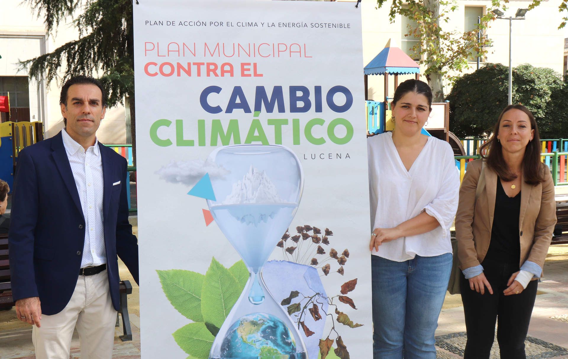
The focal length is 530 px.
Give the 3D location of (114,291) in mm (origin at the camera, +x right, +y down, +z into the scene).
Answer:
(-783, 519, 2430)

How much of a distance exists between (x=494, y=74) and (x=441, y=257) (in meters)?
18.3

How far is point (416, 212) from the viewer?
97.0 inches

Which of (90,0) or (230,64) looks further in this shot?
(90,0)

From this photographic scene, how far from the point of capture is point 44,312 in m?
2.29

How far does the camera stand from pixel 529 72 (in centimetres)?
1900

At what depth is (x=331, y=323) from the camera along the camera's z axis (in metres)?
2.38

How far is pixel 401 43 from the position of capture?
2003cm

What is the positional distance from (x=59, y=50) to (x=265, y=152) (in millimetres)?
8320

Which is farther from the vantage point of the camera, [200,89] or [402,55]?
[402,55]

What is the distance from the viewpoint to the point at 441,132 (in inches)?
517

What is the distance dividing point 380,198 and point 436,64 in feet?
43.1

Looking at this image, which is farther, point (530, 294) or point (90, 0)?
point (90, 0)

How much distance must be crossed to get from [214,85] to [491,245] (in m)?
1.66

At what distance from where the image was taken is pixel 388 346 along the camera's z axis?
257 centimetres

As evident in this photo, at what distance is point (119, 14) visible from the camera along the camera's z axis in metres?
8.18

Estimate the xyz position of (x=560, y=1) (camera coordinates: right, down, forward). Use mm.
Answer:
(11330, -7287, 21578)

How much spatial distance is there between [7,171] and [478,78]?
15.9 metres

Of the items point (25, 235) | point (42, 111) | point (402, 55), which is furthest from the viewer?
point (42, 111)

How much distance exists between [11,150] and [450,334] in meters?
9.66

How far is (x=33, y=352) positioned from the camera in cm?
377

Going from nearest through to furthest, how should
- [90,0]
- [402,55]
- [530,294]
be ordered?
[530,294]
[90,0]
[402,55]

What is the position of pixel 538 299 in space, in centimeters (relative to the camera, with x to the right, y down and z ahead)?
(240, 113, 497)
